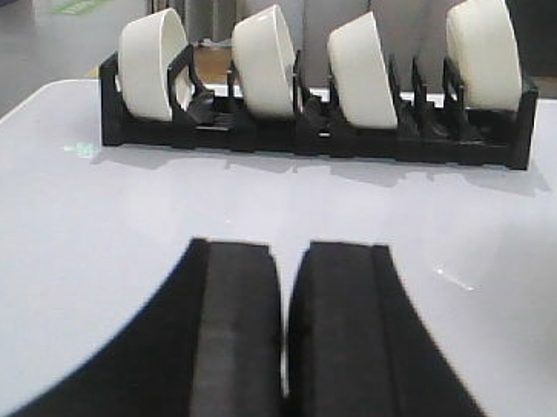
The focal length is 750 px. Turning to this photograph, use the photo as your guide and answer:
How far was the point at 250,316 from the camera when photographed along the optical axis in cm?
9.6

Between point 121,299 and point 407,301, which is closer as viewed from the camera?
point 407,301

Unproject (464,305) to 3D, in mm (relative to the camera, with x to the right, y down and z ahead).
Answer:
(119, 62, 493)

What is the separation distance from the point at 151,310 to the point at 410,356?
1.27 inches

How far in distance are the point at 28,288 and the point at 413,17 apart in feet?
3.712

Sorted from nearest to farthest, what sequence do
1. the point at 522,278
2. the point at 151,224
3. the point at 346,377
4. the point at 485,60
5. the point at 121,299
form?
the point at 346,377 < the point at 121,299 < the point at 522,278 < the point at 151,224 < the point at 485,60

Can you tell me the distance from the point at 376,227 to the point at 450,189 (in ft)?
0.346

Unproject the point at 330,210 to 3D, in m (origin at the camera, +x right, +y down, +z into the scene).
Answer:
(0.042, 0.002, 0.612)

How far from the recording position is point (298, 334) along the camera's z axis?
0.317 feet

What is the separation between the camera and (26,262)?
0.528 metres

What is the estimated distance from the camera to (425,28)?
1437 mm

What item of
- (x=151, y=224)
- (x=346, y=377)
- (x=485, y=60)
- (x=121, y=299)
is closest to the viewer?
(x=346, y=377)

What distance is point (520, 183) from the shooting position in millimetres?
672

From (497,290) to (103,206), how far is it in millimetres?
308

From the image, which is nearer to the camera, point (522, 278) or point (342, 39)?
point (522, 278)

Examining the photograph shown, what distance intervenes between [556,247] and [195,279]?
0.511 m

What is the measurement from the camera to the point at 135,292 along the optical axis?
1.632 feet

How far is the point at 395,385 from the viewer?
0.085m

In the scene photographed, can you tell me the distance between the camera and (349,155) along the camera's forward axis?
0.710 metres

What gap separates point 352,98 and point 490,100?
12.9cm

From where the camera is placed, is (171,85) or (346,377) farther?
(171,85)

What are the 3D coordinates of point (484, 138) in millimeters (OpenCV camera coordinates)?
(193, -65, 702)

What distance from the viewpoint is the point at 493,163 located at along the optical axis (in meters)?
0.700
